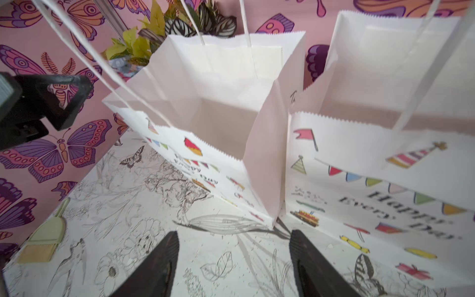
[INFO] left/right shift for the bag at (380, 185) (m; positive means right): 0.119
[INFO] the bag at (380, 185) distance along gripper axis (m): 0.047
